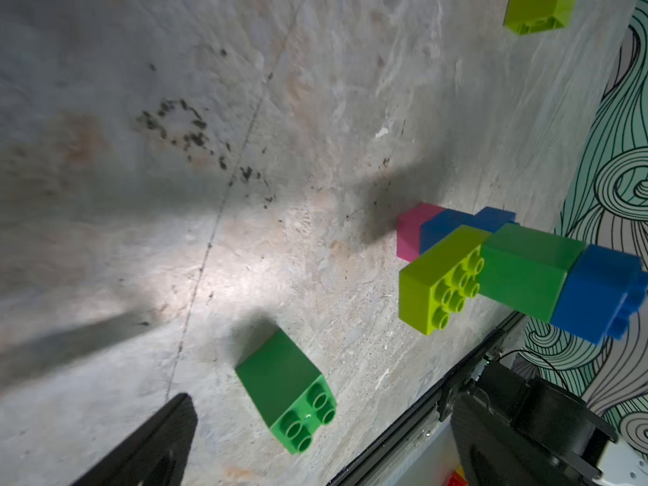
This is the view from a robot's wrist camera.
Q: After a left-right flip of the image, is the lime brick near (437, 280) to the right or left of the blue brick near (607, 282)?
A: right
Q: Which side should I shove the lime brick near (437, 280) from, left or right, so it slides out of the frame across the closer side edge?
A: left
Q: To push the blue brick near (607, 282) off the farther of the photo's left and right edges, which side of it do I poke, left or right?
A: right
